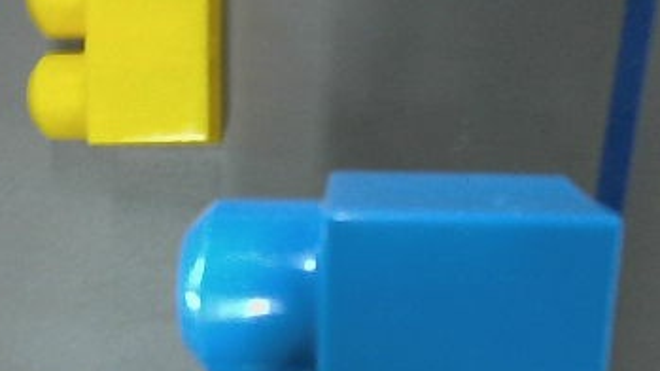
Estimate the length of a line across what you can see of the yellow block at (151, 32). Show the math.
Real span ≈ 6.0 cm
Endpoints: (46, 34), (220, 32)
Apparent span = √((220 − 46)² + (34 − 32)²) = 174 px
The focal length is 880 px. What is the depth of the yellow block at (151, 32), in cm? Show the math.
Depth = focal length × real span ÷ apparent span = 880 × 6.0 ÷ 174 = 30.3 cm
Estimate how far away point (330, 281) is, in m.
0.115
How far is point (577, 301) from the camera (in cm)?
11.3
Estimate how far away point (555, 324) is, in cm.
11.4
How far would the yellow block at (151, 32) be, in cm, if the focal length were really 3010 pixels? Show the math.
Depth = focal length × real span ÷ apparent span = 3010 × 6.0 ÷ 174 = 103.8 cm
